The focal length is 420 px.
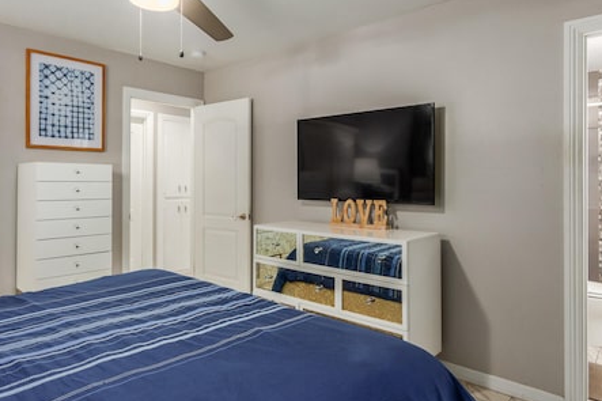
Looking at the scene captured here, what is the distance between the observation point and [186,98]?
4132 millimetres

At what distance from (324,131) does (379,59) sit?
0.66 metres

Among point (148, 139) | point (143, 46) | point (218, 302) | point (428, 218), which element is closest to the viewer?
point (218, 302)

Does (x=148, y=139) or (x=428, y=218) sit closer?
(x=428, y=218)

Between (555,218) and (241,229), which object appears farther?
(241,229)

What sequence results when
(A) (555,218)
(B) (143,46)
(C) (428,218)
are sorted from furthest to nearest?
1. (B) (143,46)
2. (C) (428,218)
3. (A) (555,218)

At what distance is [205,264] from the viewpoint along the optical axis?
4096 millimetres

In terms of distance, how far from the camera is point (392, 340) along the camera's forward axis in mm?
1435

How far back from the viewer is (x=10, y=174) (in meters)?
2.92

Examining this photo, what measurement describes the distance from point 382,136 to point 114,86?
2325mm

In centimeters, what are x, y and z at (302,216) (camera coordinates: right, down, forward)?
(0, 13, 357)

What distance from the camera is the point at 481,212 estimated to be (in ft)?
8.92

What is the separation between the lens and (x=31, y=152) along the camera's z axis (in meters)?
3.04

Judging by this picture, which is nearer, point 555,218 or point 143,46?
point 555,218

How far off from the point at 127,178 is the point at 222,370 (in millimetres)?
2910

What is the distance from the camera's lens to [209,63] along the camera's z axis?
399 cm

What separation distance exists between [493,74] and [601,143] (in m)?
2.12

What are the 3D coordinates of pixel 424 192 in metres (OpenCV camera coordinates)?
(0.79, -0.06, 2.83)

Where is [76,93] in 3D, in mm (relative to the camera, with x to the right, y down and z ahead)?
(-1843, -882, 3276)

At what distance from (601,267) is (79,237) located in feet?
14.6

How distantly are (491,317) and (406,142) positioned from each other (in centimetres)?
118

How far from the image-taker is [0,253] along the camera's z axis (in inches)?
114

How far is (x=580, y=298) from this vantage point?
2428mm
